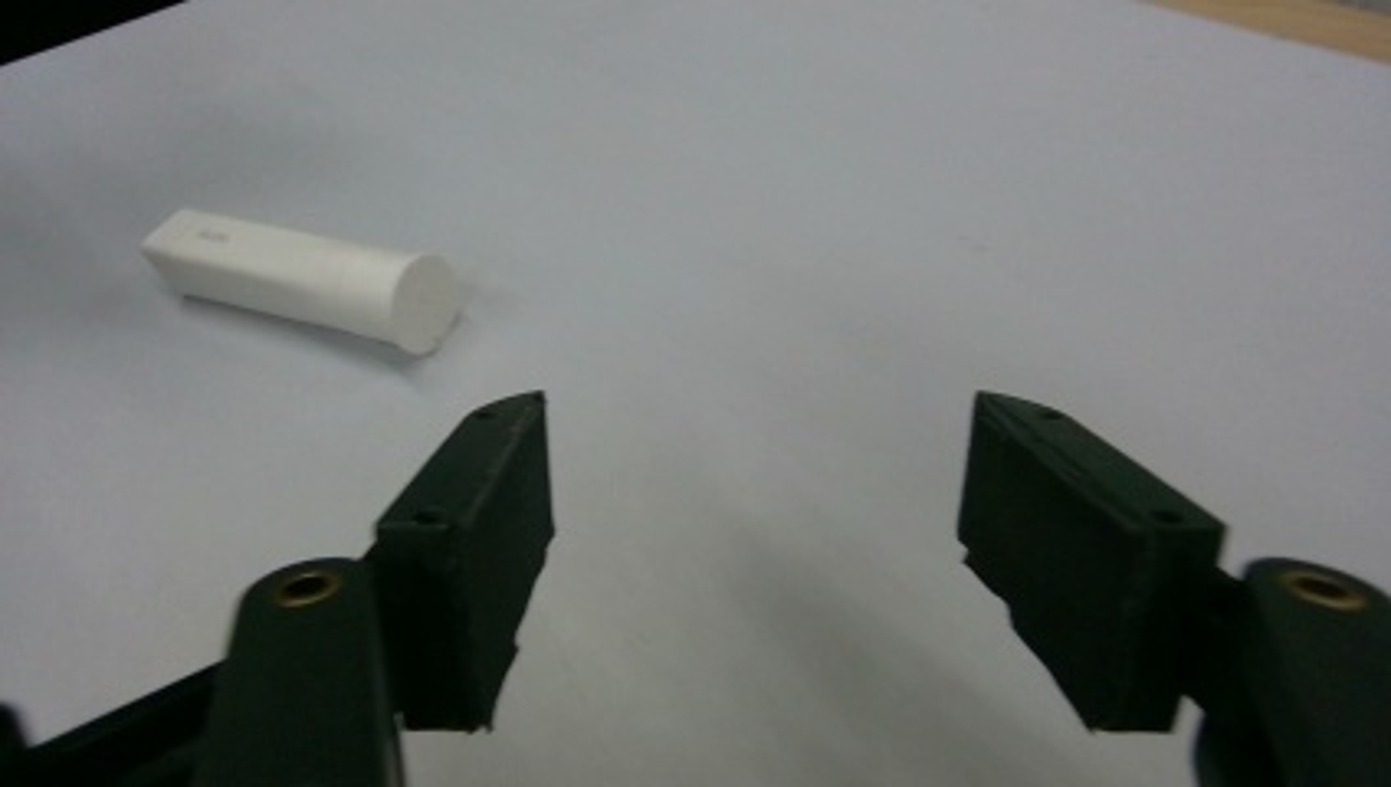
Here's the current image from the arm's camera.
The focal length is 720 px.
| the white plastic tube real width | 24 mm |
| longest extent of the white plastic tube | 91 mm |
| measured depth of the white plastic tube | 176 mm |
